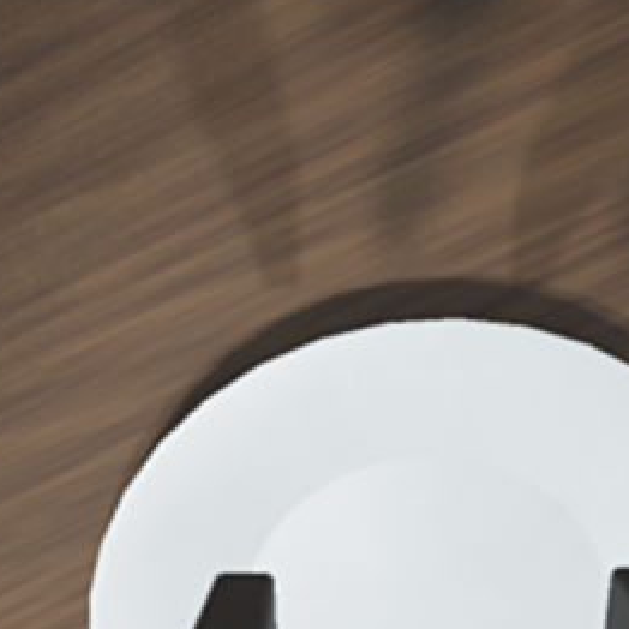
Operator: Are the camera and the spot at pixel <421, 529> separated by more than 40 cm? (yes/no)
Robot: No
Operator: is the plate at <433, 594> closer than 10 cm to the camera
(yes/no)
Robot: No
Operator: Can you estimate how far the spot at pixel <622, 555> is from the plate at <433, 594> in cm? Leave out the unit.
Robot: 6.1
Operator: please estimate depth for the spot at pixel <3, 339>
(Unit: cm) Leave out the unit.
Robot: 20.1
